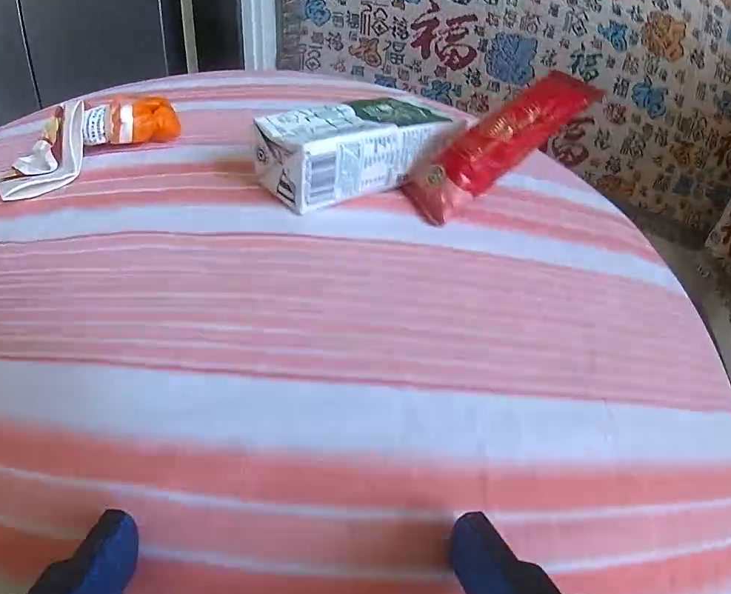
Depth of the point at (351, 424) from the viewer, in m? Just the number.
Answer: 0.134
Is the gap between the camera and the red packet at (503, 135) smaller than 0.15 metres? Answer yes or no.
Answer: no
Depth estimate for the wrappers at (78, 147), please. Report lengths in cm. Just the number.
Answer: 23.9
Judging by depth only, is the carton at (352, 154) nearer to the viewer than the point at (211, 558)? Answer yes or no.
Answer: no
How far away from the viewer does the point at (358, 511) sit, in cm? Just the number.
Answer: 11.3
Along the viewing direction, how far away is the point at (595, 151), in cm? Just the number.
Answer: 77.4
